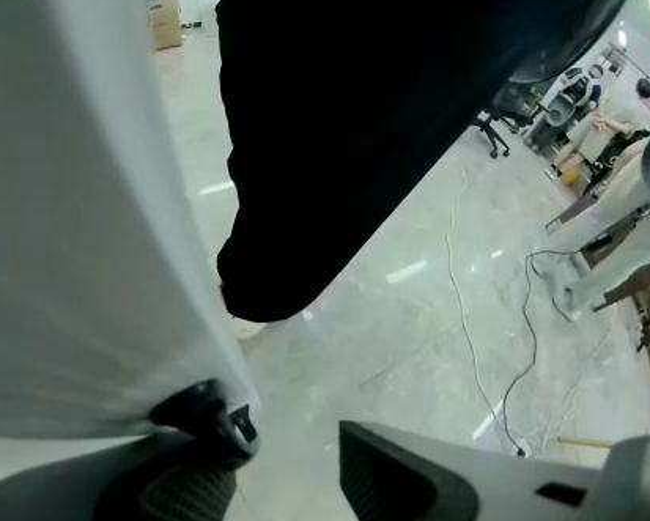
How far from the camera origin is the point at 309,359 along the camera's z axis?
2.019 ft

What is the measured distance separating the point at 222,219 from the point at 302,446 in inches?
30.42

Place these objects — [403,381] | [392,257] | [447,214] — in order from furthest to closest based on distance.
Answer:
[447,214]
[392,257]
[403,381]

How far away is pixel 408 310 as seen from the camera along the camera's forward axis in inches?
30.99

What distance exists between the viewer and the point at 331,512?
39.8 centimetres

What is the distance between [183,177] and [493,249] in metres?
1.495

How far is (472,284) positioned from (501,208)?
2.757ft

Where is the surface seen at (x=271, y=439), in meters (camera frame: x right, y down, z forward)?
(-0.126, 0.443, 0.474)

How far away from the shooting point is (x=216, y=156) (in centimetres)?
101.0

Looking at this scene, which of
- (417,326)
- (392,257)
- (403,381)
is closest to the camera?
(403,381)

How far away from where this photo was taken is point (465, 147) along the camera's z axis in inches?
72.67

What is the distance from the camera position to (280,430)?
0.493 m

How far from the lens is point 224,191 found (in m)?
0.895

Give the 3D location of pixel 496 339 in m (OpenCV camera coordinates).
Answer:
(0.692, 0.282, 0.820)

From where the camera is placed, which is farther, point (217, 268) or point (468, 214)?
point (468, 214)

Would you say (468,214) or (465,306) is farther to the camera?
(468,214)

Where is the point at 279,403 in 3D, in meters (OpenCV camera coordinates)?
(-0.113, 0.366, 0.530)

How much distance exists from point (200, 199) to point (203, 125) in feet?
2.006

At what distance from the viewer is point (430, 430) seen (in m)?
0.575

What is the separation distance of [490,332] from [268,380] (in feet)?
2.800

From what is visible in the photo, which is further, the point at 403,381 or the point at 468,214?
the point at 468,214

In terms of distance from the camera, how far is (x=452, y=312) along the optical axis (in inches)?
32.80

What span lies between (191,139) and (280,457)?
4.531ft
